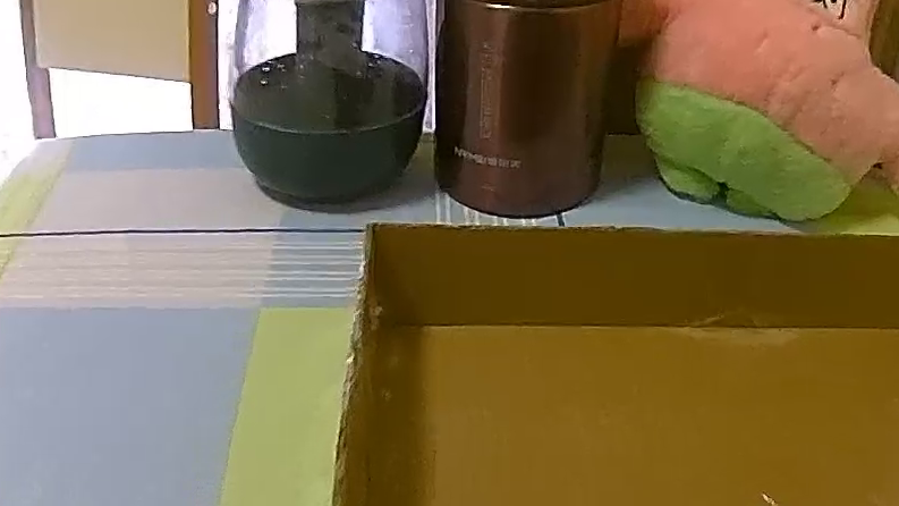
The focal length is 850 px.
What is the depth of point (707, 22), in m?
0.492
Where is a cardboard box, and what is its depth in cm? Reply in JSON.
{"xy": [669, 281], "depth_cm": 43.1}
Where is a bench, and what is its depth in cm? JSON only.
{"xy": [79, 401], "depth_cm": 36.0}
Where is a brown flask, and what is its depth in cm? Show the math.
Position in the image: (527, 49)
Edges: (436, 45), (615, 53)
Span in pixels = √((615 − 436)² + (53 − 45)²) = 179 px
True span ≈ 10.6 cm
Depth = focal length × true span ÷ span in pixels = 850 × 10.6 ÷ 179 = 50.3 cm
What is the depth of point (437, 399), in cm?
39.3
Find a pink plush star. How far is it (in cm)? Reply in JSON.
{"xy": [782, 60], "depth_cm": 46.9}
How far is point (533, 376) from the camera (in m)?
0.412
